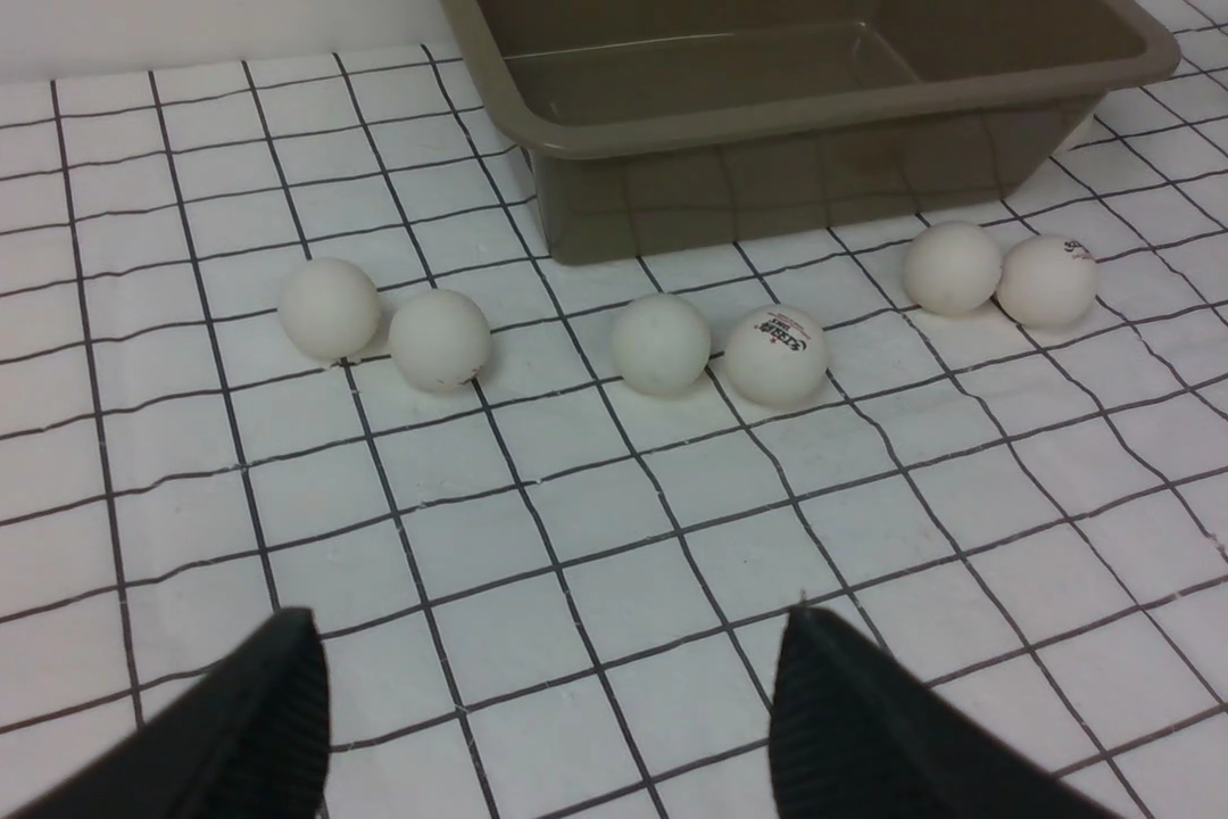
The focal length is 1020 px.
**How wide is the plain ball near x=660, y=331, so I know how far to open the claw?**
Roughly 4.0 cm

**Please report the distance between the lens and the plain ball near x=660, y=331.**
Roughly 40.3 cm

